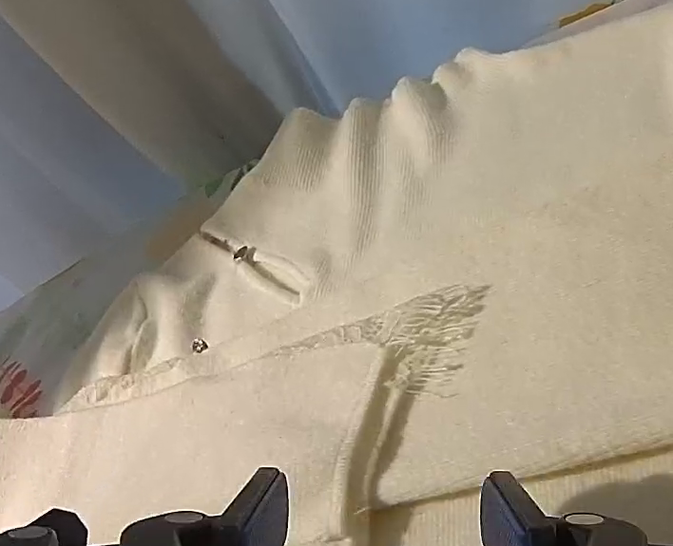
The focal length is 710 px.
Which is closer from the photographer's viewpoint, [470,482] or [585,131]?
[470,482]

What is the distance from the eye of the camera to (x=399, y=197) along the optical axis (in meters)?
0.32

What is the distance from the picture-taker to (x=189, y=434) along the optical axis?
0.28 m

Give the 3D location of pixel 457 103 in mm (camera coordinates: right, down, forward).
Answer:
(59, -84, 341)

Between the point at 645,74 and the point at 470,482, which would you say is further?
the point at 645,74

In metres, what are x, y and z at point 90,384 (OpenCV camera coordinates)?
(-0.135, 0.059, 0.368)

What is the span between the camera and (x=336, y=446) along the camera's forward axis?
22.3 centimetres

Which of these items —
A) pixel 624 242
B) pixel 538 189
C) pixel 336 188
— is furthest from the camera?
pixel 336 188

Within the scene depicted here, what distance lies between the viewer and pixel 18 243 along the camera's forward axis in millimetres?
579

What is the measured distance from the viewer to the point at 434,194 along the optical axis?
0.30 meters

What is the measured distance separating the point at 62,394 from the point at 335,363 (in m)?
0.23

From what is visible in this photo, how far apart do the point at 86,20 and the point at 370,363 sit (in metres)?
0.32

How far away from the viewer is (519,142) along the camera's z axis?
29.2cm

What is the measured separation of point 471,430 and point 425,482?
0.02 m

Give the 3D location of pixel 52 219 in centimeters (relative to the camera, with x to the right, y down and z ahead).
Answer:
(-23.6, -4.7, 55.7)

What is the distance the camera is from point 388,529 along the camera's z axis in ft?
0.66

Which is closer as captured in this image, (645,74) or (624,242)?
(624,242)

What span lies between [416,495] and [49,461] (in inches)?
8.51

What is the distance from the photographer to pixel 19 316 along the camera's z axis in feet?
1.82

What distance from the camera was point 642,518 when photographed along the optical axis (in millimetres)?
153

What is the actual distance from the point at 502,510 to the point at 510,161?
0.20 metres

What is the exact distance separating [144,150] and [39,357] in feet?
0.54

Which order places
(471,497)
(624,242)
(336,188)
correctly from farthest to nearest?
(336,188)
(624,242)
(471,497)
